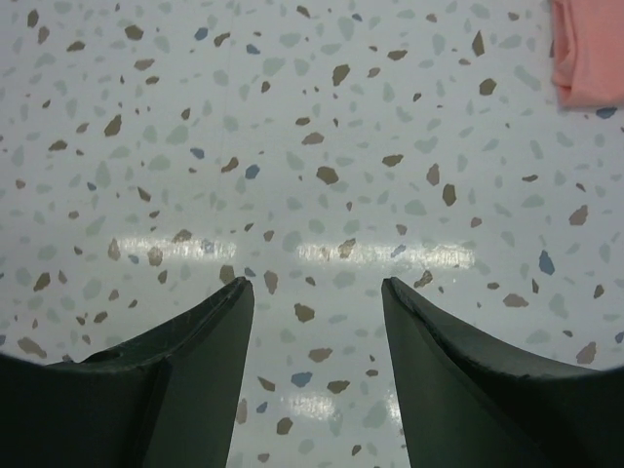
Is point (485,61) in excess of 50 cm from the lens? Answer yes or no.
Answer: no
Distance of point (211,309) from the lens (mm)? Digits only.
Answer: 106
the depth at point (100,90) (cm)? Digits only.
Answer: 38.3
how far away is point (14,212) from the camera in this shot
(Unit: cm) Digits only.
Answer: 36.9
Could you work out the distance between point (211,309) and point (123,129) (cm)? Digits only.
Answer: 34.0
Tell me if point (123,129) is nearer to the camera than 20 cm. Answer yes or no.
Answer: no
